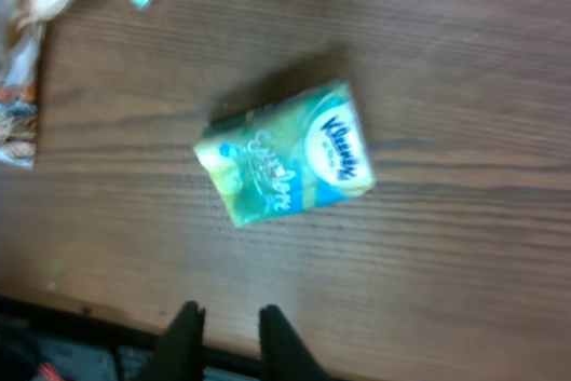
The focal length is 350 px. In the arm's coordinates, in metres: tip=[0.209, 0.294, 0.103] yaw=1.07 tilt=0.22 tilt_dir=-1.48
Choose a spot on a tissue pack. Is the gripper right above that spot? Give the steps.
Tissue pack: at (285, 167)
Going straight down, the gripper lands at: (274, 179)
Offset right in the picture ≈ 0.005 m
Offset up in the picture ≈ 0.006 m
Picture right, in the arm's axes = (cos(yaw), sin(yaw)) = (cos(1.07), sin(1.07)) = (0.480, 0.877)
Picture up, in the arm's axes = (-sin(yaw), cos(yaw)) = (-0.877, 0.480)
Move = offset right · picture right + offset up · picture up = 0.005 · (0.480, 0.877) + 0.006 · (-0.877, 0.480) = (-0.003, 0.007) m
Target = tip + move = (0.209, 0.294) + (-0.003, 0.007) = (0.206, 0.301) m
Length of the move = √((-0.003)² + 0.007²) = 0.008 m
Lined up (within 0.02 m)? 0.008 < 0.02, so yes
